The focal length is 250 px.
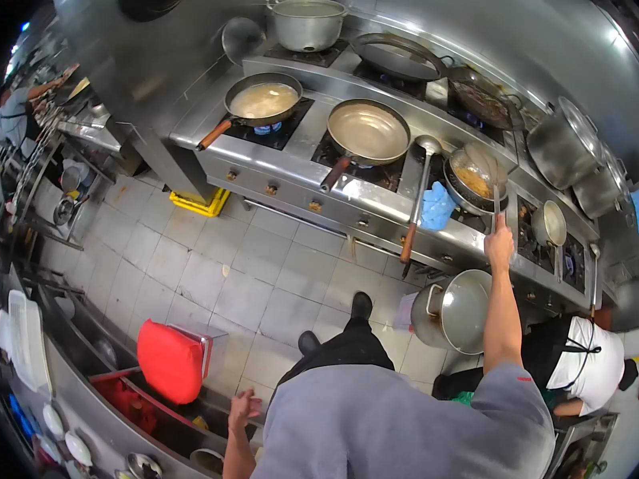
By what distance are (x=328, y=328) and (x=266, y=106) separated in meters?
1.145

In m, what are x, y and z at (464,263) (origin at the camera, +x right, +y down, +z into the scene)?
(0.588, 0.096, 0.873)

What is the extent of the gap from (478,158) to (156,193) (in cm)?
190.5

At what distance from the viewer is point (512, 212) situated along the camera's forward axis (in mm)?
768

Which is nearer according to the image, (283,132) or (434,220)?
(434,220)

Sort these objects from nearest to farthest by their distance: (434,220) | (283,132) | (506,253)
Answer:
(506,253) → (434,220) → (283,132)

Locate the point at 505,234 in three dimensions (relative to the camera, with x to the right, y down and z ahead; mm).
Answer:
(455, -13, 477)

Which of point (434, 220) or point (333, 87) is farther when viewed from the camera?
point (333, 87)

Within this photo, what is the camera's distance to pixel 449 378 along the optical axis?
119.6 cm

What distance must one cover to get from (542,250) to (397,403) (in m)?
1.032

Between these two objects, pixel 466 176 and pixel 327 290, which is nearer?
pixel 466 176

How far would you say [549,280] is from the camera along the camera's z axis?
687mm

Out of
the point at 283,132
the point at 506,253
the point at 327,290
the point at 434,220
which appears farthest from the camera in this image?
the point at 327,290

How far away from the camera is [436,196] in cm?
71.9

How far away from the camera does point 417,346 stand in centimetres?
131.3

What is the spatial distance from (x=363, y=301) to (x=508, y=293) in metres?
1.027

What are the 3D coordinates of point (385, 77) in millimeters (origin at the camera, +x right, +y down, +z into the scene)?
(268, -694, 855)

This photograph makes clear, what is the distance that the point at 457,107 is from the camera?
73.0 cm

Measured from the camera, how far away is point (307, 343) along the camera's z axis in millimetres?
1288

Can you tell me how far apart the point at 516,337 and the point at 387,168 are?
64.6 centimetres

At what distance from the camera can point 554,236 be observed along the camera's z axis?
717 mm

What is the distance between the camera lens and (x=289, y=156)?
78.1cm

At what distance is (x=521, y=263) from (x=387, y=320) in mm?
853
